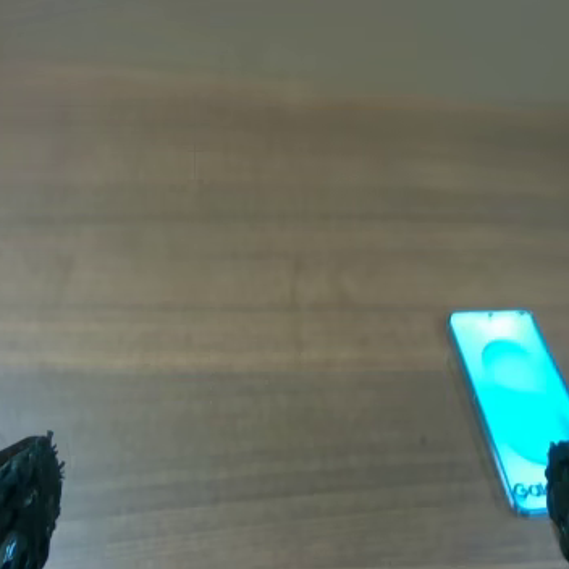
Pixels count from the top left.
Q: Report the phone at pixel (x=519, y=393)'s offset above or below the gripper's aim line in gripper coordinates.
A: 152 millimeters down
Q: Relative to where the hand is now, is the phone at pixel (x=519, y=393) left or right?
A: Right
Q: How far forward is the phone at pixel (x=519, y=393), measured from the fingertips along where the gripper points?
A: Roughly 216 millimeters
